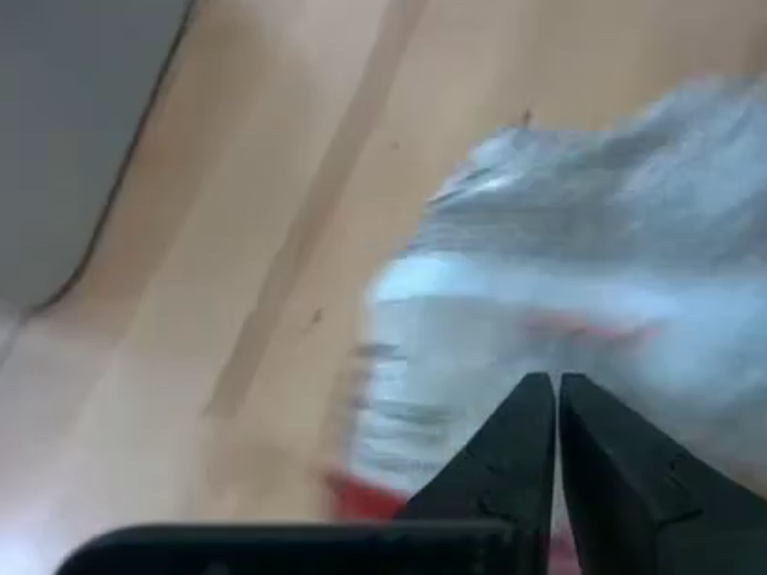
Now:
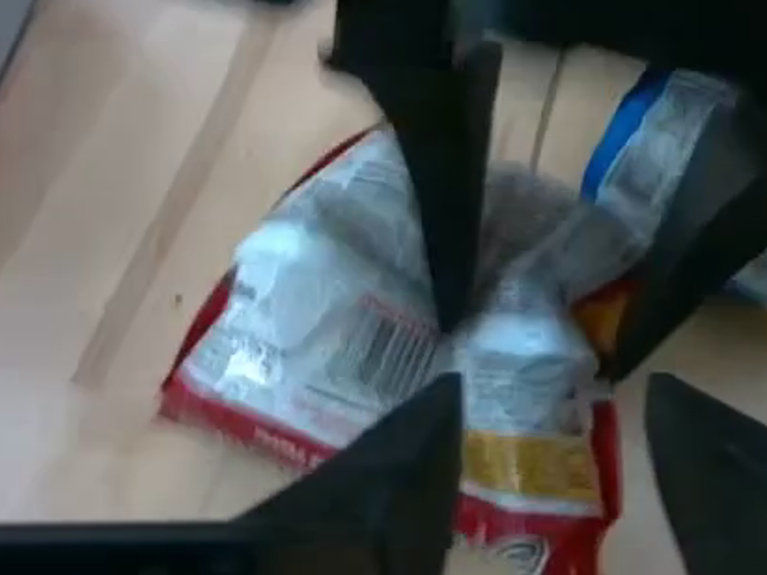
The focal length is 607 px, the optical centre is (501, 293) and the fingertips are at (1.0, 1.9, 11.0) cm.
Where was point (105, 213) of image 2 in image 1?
[246, 223]
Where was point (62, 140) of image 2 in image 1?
[209, 149]
